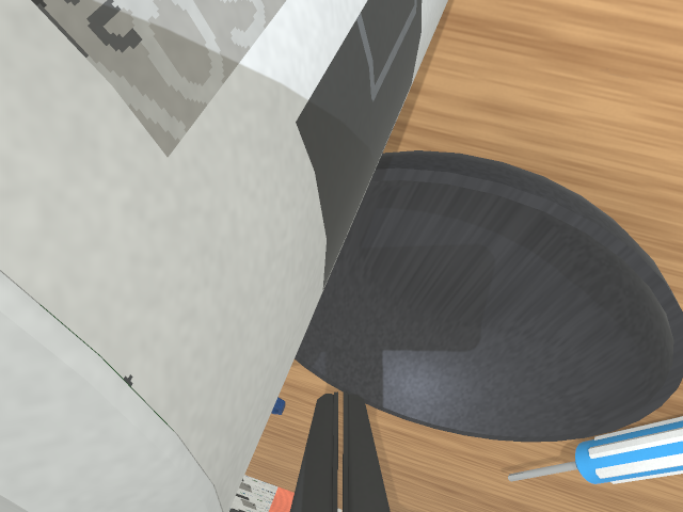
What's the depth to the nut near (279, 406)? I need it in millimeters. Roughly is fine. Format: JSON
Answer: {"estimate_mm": 290}
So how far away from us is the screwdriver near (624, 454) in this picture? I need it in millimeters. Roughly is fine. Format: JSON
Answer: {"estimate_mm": 203}
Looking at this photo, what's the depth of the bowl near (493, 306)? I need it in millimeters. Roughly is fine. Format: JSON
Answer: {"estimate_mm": 178}
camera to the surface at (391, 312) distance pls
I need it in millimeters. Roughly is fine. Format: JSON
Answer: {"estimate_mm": 193}
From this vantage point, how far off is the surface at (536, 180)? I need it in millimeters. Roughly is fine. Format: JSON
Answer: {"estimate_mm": 113}
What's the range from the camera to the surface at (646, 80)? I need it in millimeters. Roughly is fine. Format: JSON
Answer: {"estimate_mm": 117}
